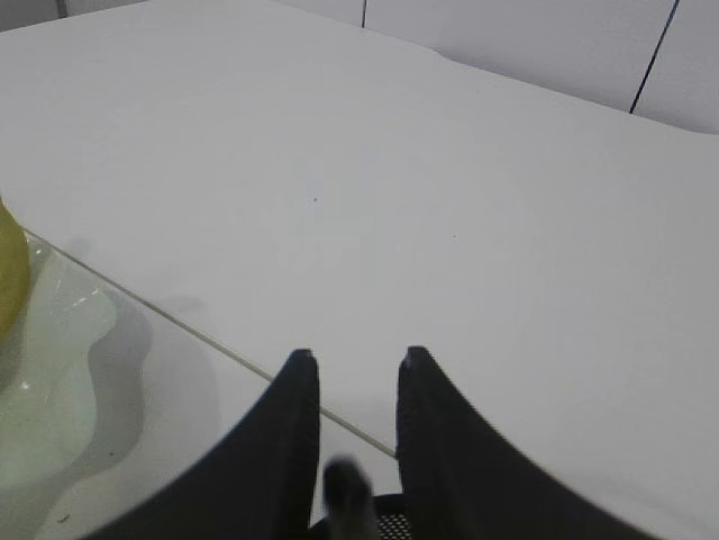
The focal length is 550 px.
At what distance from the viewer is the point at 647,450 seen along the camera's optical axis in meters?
0.299

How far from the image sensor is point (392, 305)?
1.214ft

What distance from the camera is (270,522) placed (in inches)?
2.44

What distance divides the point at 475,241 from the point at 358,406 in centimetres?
18.7

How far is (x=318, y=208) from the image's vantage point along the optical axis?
451mm

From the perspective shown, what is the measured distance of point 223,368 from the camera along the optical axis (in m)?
0.315

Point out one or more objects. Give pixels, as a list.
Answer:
- pen (347, 496)

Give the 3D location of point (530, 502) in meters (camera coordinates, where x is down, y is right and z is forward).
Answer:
(0.030, 0.020, 0.066)

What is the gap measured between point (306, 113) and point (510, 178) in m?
0.226

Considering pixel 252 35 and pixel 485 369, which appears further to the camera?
pixel 252 35

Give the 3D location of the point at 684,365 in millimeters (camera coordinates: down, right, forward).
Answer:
(74, 204, 351)

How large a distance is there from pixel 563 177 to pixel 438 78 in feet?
0.823

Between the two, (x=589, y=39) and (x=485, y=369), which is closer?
(x=485, y=369)

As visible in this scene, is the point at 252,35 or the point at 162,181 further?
the point at 252,35

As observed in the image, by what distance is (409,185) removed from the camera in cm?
49.5

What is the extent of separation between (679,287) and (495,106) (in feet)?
1.050

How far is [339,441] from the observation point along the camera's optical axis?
285 millimetres

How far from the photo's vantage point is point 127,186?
449mm
